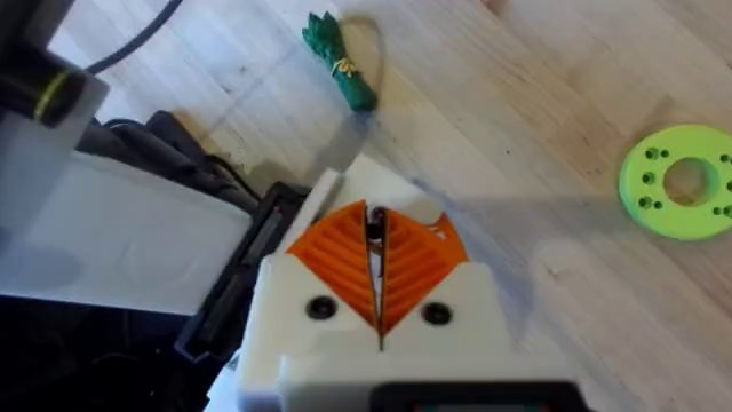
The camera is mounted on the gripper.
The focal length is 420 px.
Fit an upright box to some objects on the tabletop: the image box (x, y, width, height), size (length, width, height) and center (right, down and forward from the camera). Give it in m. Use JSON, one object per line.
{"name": "green tied bundle", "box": [302, 13, 75, 98], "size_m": [0.098, 0.031, 0.026], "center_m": [-0.021, -0.127, 0.380]}

